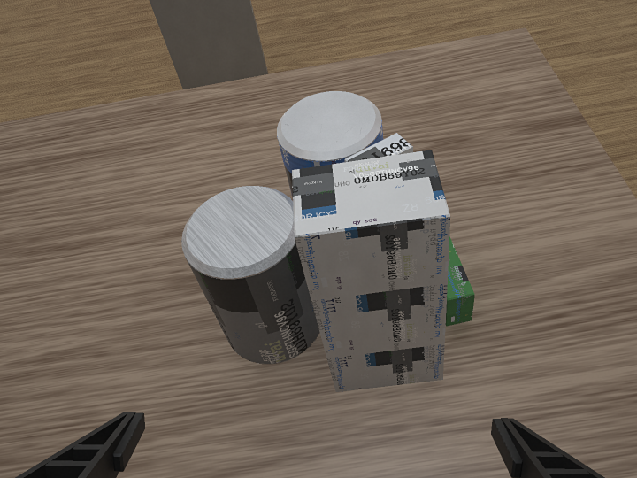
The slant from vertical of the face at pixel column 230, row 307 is 0 degrees.
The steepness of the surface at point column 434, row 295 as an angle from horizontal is 90 degrees.
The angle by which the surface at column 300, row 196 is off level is 0 degrees.
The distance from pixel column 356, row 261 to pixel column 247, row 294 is 0.086 m.
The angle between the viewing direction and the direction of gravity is 41 degrees.
